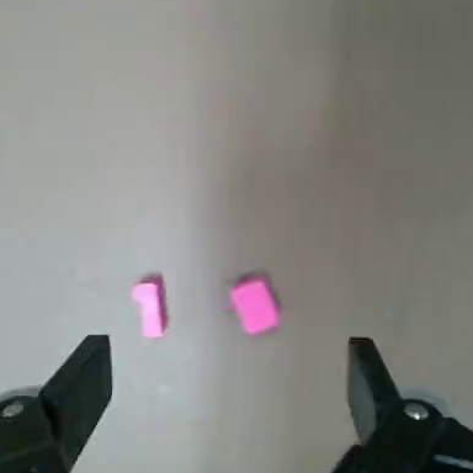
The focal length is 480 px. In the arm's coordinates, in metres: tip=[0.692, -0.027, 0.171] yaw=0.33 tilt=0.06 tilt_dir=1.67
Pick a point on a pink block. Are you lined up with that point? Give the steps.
Pink block: at (250, 296)
Spot straight below the gripper: (245, 254)
Error right in the picture ~ 0.004 m
Error up in the picture ~ -0.027 m
Picture right, in the arm's axes = (cos(yaw), sin(yaw)) = (cos(0.33), sin(0.33)) = (0.946, 0.324)
Picture up, in the arm's axes = (-sin(yaw), cos(yaw)) = (-0.324, 0.946)
Move = error right * picture right + error up * picture up = 0.004 * (0.946, 0.324) + (-0.027) * (-0.324, 0.946) = (0.013, -0.024) m
New position = tip + move = (0.692, -0.027) + (0.013, -0.024) = (0.705, -0.051) m
Distance to move = sqrt(0.013**2 + (-0.024)**2) = 0.027 m
Lined up (within 0.02 m)? 0.027 >= 0.02, so no
